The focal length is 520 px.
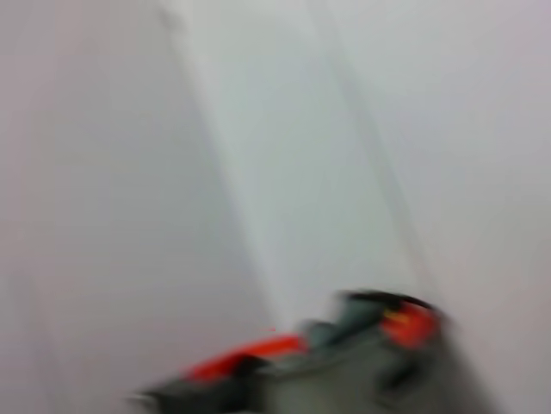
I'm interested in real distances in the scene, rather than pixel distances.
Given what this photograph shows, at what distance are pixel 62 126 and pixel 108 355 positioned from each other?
1.185 feet

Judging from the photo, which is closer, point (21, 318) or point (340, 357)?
point (340, 357)

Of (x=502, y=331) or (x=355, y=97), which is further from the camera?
(x=355, y=97)

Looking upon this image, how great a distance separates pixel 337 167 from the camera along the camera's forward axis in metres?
0.771

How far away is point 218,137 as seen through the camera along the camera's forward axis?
1.001 meters

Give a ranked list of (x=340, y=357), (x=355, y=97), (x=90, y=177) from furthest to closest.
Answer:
(x=90, y=177) > (x=355, y=97) > (x=340, y=357)

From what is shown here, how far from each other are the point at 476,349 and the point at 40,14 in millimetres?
831

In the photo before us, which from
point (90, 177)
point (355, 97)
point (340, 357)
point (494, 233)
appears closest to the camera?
point (340, 357)

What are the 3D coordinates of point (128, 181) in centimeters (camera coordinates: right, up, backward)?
(-25.2, 4.4, -86.5)

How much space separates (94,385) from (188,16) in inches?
27.02

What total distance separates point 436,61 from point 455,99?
0.050 meters

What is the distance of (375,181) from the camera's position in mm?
713

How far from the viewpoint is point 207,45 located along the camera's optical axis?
0.989 meters

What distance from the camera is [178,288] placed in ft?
2.818

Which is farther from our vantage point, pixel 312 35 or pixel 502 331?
pixel 312 35

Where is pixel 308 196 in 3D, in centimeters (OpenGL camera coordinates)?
(4.4, 2.0, -84.0)

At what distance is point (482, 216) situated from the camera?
23.30 inches

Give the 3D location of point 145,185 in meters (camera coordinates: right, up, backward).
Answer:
(-0.228, 0.039, -0.881)

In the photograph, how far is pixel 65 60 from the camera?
86.7 centimetres

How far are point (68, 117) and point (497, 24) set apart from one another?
2.088 ft

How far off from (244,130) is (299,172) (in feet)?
0.531

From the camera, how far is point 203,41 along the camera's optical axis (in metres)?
0.996

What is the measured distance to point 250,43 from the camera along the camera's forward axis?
876 millimetres
